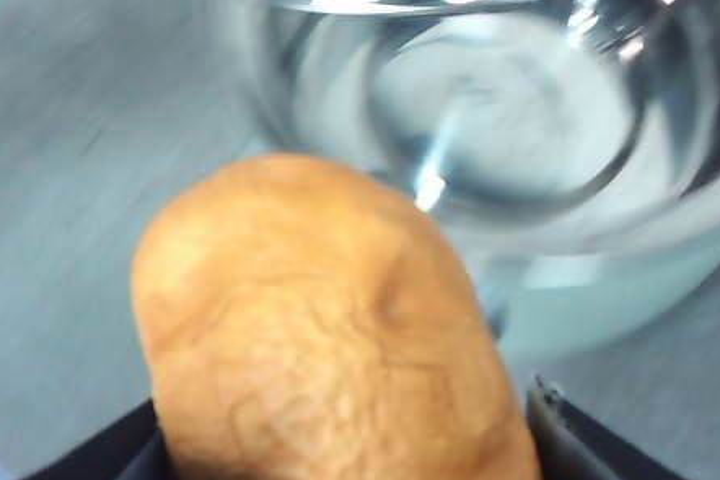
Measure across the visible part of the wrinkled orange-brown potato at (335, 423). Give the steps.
True size ≈ 4.8 cm
Endpoints: (174, 471), (507, 374)
Apparent size = √((507 − 174)² + (471 − 374)²) = 347 px
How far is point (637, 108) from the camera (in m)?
0.354
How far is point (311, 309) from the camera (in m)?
0.091
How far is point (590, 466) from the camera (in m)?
0.103
